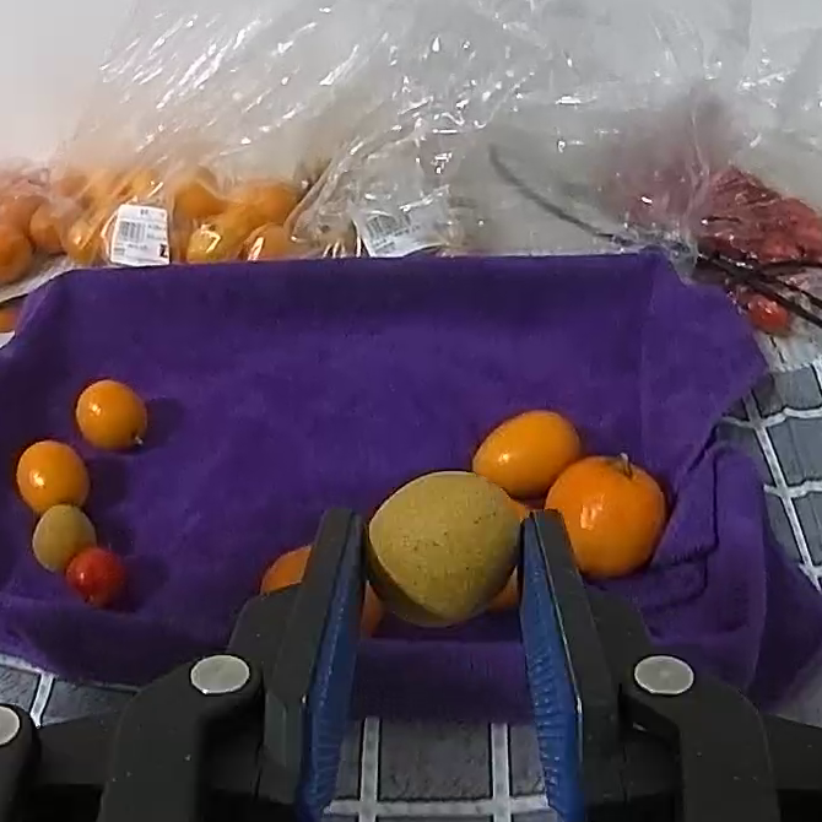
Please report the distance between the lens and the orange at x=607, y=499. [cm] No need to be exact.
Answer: About 25 cm
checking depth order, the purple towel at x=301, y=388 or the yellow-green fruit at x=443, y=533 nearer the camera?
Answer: The yellow-green fruit
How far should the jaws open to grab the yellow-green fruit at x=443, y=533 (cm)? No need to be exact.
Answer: About 2 cm
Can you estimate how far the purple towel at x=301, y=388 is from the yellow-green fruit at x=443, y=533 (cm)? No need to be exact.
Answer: About 25 cm
